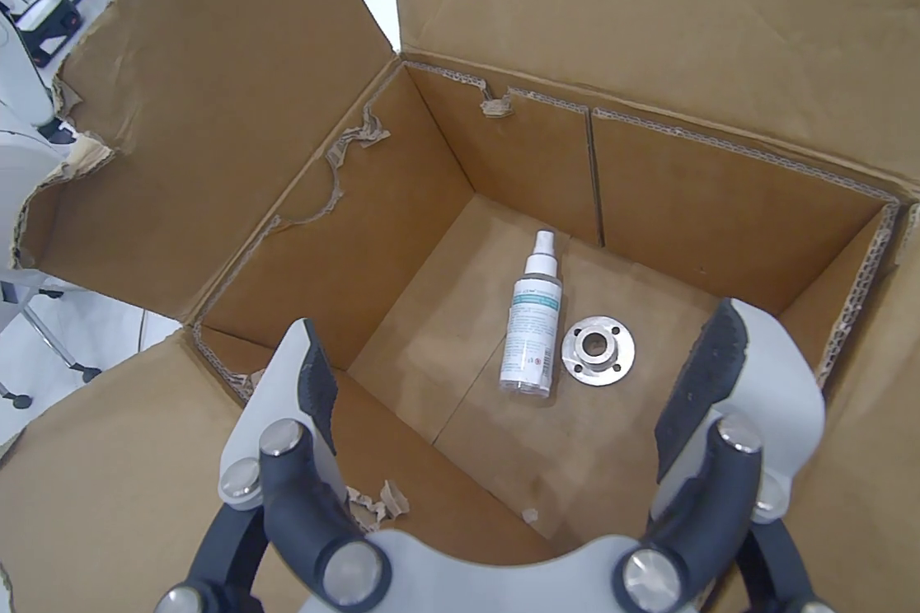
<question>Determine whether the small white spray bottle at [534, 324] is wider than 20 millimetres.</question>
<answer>Yes.</answer>
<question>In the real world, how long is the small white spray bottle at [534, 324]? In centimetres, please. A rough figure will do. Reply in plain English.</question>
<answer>The estimated length of the small white spray bottle at [534, 324] is 14 centimetres.</answer>
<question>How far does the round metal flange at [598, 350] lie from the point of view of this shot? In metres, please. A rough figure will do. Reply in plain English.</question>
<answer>Seen from the camera, the round metal flange at [598, 350] lies at a depth of 0.32 metres.</answer>
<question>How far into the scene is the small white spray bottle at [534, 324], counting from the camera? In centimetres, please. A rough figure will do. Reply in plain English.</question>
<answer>The small white spray bottle at [534, 324] has a depth from the camera of 30 centimetres.</answer>
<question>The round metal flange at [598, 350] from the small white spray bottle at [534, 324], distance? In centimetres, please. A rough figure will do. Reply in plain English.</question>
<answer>The vector from the round metal flange at [598, 350] to the small white spray bottle at [534, 324] has a length of 6 centimetres.</answer>
